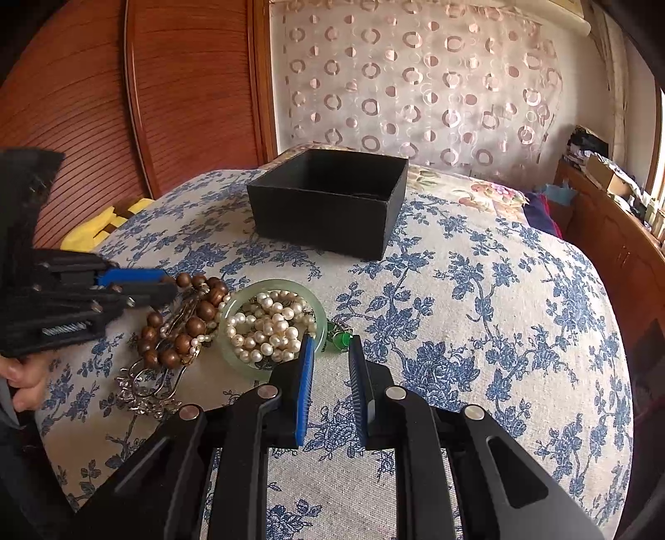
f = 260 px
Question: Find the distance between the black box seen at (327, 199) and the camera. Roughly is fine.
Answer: 19 centimetres.

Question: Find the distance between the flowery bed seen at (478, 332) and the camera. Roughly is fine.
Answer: 16 centimetres.

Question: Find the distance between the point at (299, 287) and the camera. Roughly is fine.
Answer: 18 centimetres.

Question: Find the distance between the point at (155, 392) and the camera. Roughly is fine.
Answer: 13 centimetres.

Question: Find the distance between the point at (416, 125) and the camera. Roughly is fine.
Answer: 166 centimetres.

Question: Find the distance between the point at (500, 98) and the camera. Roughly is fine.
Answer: 121 centimetres.

